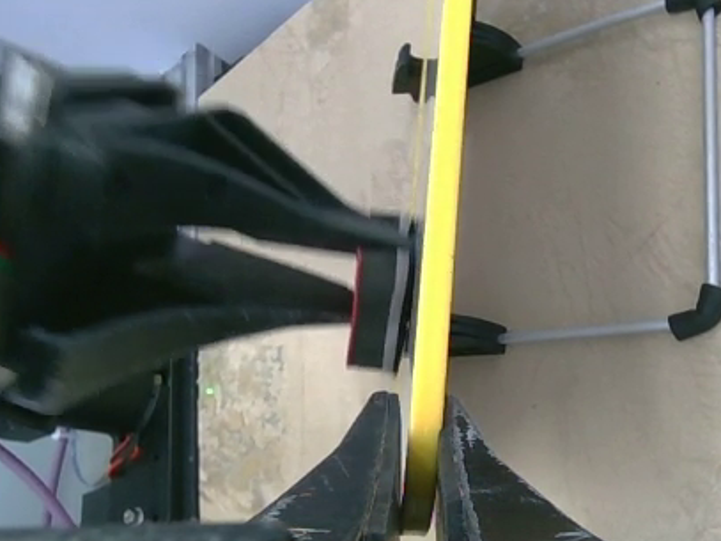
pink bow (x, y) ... Pink bow not visible
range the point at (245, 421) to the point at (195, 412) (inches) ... 2.2
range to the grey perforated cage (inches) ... Not visible
